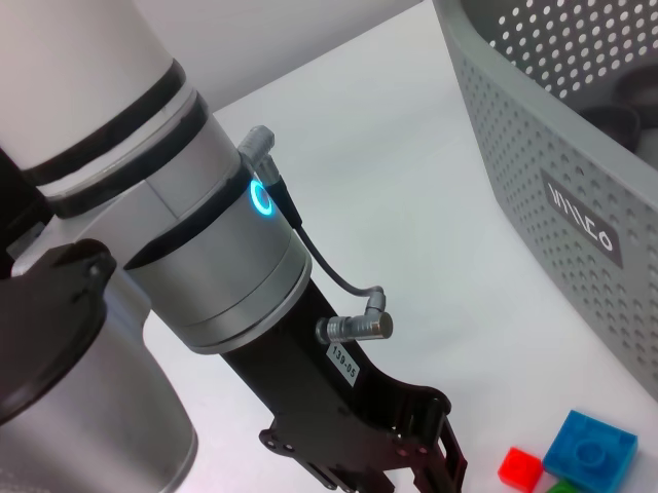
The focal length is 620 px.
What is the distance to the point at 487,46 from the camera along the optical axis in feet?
0.91

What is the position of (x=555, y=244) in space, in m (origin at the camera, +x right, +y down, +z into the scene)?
(0.106, -0.003, 0.303)

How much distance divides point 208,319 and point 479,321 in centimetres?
21.1

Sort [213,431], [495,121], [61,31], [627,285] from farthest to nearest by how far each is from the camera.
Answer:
[213,431] → [495,121] → [627,285] → [61,31]

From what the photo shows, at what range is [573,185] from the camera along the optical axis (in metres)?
0.24

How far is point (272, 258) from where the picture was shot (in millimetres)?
205

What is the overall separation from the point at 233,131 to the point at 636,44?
0.39m

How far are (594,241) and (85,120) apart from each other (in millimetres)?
194

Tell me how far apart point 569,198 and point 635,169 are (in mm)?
60

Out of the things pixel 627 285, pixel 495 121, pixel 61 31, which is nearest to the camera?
pixel 61 31

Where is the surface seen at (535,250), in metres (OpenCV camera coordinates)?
(0.113, 0.000, 0.353)

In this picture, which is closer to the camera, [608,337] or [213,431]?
[608,337]

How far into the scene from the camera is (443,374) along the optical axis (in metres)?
0.35

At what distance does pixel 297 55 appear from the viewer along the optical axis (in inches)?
28.37

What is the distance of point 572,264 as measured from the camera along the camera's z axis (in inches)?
11.72

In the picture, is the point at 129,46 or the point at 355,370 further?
the point at 355,370

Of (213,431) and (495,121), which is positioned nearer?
(495,121)

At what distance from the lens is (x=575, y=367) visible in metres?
0.33

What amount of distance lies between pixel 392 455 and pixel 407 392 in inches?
1.00

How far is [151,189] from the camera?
0.18 m

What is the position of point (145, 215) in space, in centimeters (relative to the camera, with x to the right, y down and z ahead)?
(-5.4, -1.0, 17.7)

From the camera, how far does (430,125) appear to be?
1.719 ft

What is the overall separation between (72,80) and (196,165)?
0.129 feet
